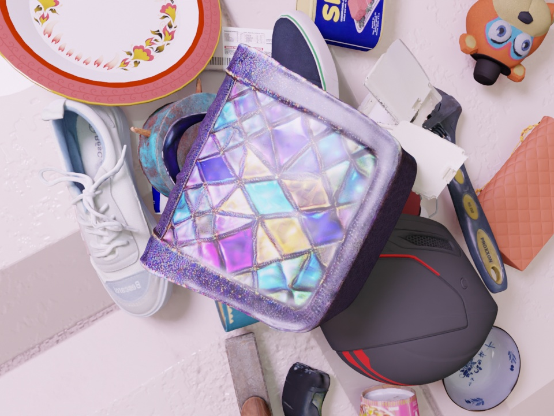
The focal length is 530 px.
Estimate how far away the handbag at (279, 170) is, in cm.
47.5
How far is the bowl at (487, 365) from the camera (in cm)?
70.5
